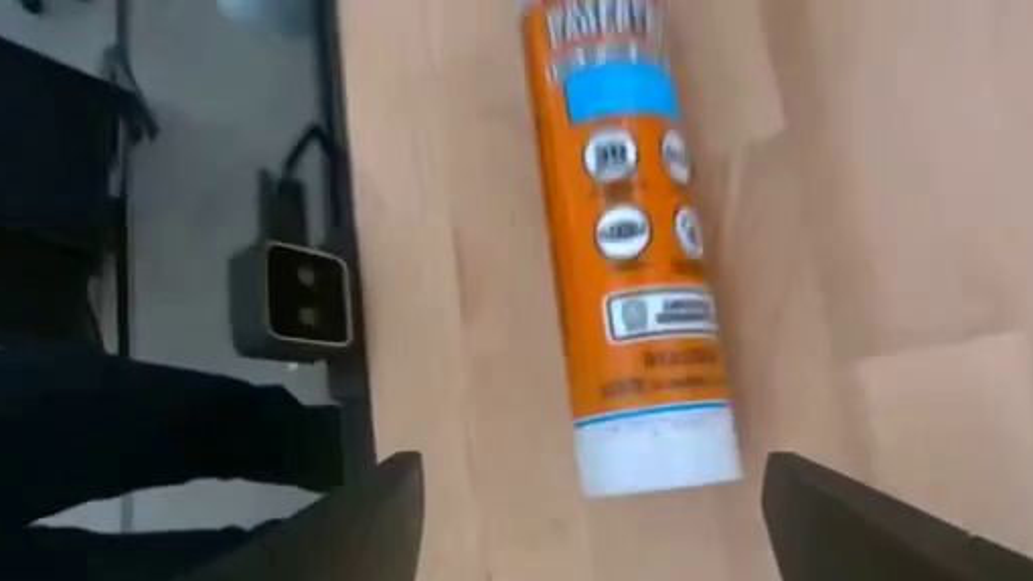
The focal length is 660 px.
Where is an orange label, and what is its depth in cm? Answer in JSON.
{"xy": [637, 310], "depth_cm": 18.6}
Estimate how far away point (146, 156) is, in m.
2.06
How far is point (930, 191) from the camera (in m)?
0.19
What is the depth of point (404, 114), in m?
0.30
